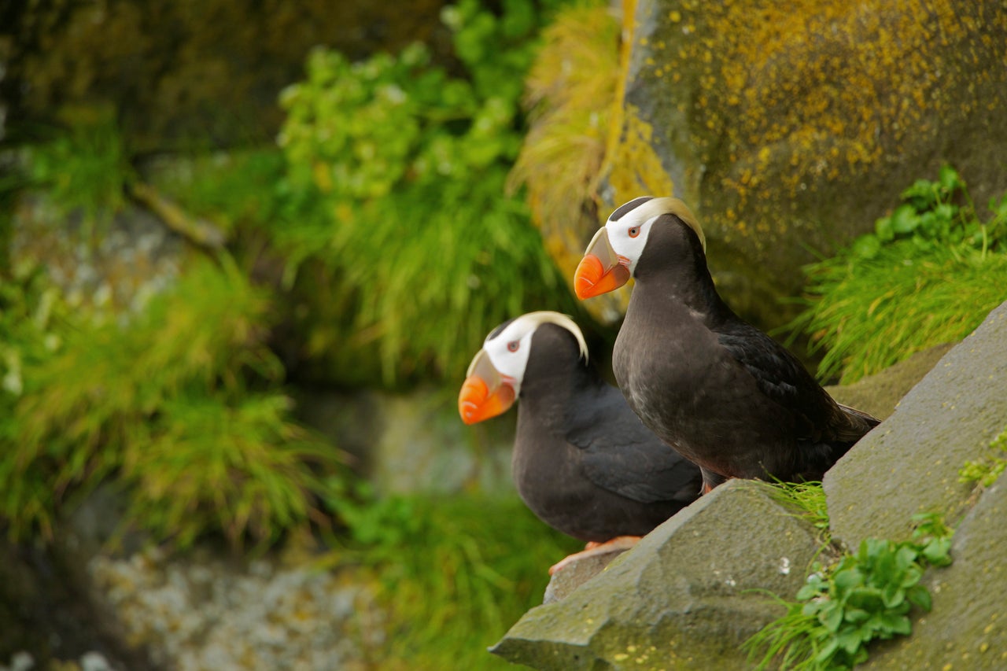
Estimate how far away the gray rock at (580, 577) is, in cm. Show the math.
Opposite edges: (543, 604), (618, 550)
Physical size ≈ 7.6 cm
Size in the image = √((618 − 543)² + (604 − 550)²) = 92 px
Focal length ≈ 11220 px
Depth = focal length × physical size / size in the image = 11220 × 7.6 / 92 = 926.9 cm
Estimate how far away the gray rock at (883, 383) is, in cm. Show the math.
Opposite edges: (828, 392), (954, 344)
Physical size ≈ 11.0 cm
Size in the image = √((954 − 828)² + (392 − 344)²) = 135 px
Depth = focal length × physical size / size in the image = 11220 × 11.0 / 135 = 914.2 cm
